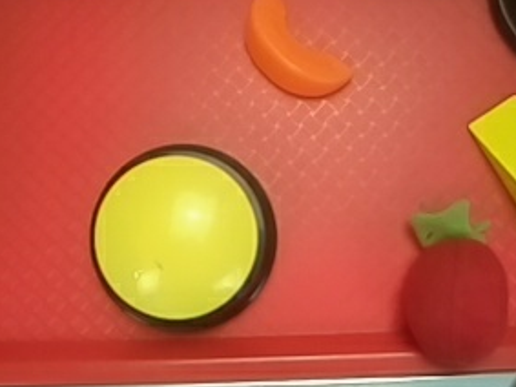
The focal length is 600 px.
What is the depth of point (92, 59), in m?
0.290
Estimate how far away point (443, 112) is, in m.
0.291
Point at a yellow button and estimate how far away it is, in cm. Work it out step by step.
Position in the image: (179, 238)
Edges: (92, 237), (276, 237)
Apparent size = 276 - 92 = 184 px
Physical size ≈ 8.0 cm
Depth = focal length * physical size / apparent size = 600 * 8.0 / 184 = 26.1 cm
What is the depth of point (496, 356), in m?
0.277
